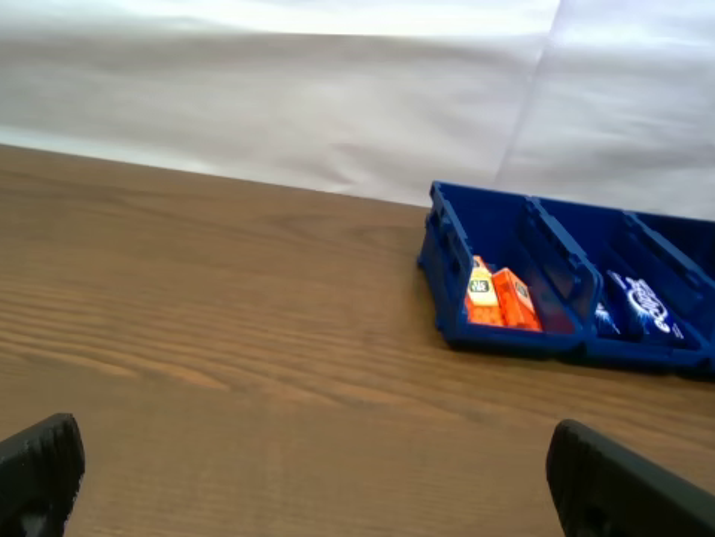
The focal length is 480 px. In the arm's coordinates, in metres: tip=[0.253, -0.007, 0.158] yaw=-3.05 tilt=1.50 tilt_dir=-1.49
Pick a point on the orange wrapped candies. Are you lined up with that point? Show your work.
Orange wrapped candies: at (502, 296)
Where the gripper would land, going straight down: below the image
Error right in the image ≈ 0.167 m
Error up in the image ≈ 0.280 m
Image right, in the arm's axes = (cos(yaw), sin(yaw)) = (cos(-3.05), sin(-3.05)) = (-0.996, -0.091)
Image up, in the arm's axes = (-sin(yaw), cos(yaw)) = (0.091, -0.996)
Move = error right × image right + error up × image up = 0.167 × (-0.996, -0.091) + 0.280 × (0.091, -0.996) = (-0.141, -0.294) m
New position = tip + move = (0.253, -0.007) + (-0.141, -0.294) = (0.112, -0.301) m
Distance to move = √((-0.141)² + (-0.294)²) = 0.326 m
Lined up (within 0.02 m)? 0.326 ≥ 0.02, so no
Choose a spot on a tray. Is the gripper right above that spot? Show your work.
Tray: at (443, 254)
Where the gripper would land, going straight down: below the image
Error right in the image ≈ 0.115 m
Error up in the image ≈ 0.304 m
Image right, in the arm's axes = (cos(yaw), sin(yaw)) = (cos(-3.05), sin(-3.05)) = (-0.996, -0.091)
Image up, in the arm's axes = (-sin(yaw), cos(yaw)) = (0.091, -0.996)
Move = error right × image right + error up × image up = 0.115 × (-0.996, -0.091) + 0.304 × (0.091, -0.996) = (-0.087, -0.313) m
New position = tip + move = (0.253, -0.007) + (-0.087, -0.313) = (0.166, -0.320) m
Distance to move = √((-0.087)² + (-0.313)²) = 0.325 m
Lined up (within 0.02 m)? 0.325 ≥ 0.02, so no
